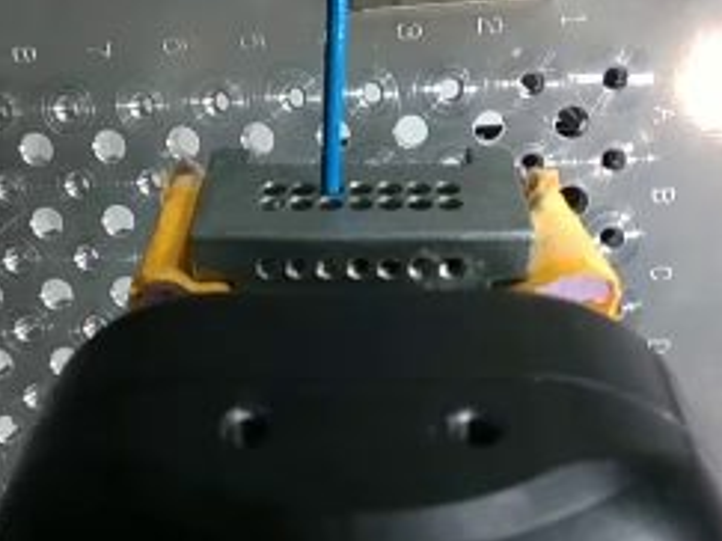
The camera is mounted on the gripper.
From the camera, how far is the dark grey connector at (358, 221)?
11 centimeters
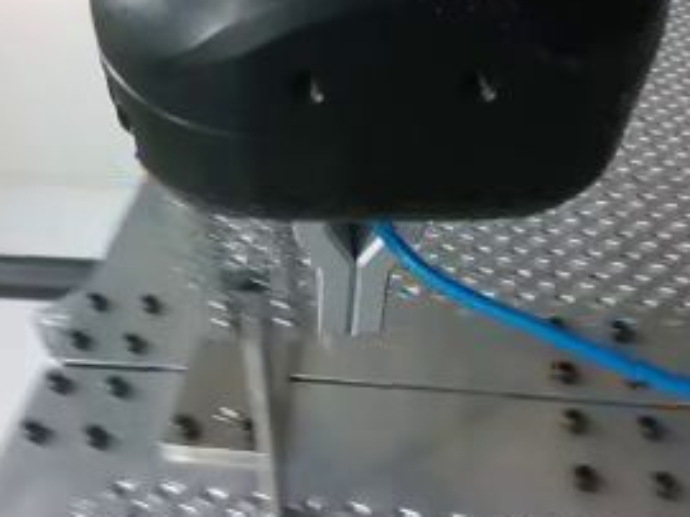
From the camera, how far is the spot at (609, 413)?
36 centimeters
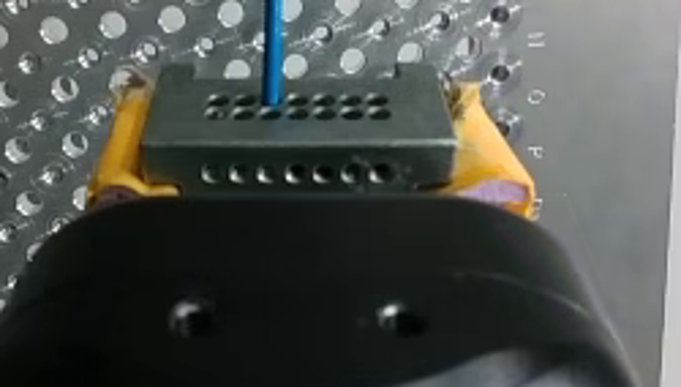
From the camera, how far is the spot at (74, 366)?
7 centimeters
